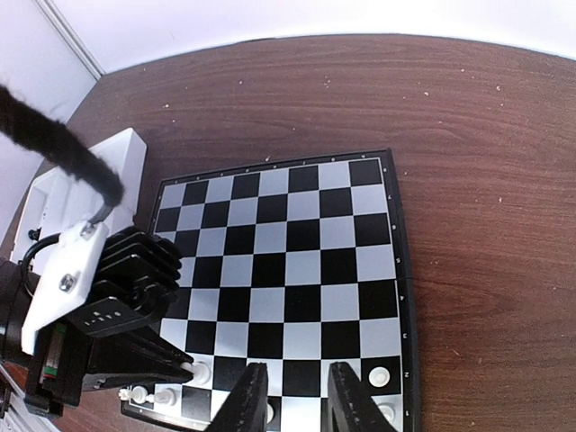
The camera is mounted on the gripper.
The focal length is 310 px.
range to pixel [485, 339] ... 210 mm
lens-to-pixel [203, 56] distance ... 534 mm
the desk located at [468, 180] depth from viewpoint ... 283 mm
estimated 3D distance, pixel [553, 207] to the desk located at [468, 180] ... 106 mm
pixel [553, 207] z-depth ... 243 mm
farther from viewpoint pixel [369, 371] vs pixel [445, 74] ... Pixel [445, 74]
